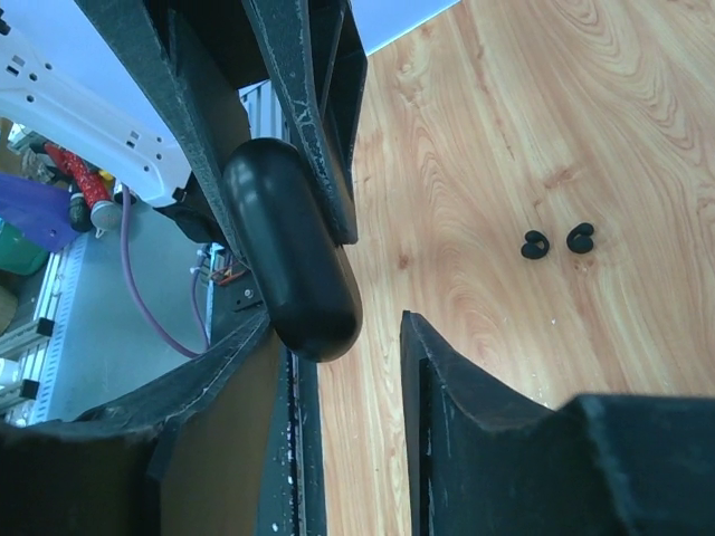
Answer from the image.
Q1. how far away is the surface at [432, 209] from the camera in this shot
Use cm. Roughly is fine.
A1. Close to 51 cm.

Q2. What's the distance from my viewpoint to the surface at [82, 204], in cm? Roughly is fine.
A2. 87 cm, roughly.

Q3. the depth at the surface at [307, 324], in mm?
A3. Somewhere near 126 mm.

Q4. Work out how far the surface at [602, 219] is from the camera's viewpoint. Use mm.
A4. Its depth is about 409 mm.

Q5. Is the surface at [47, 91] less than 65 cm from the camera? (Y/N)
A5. Y

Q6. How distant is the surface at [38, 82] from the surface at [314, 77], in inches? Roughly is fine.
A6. 15 in or so.

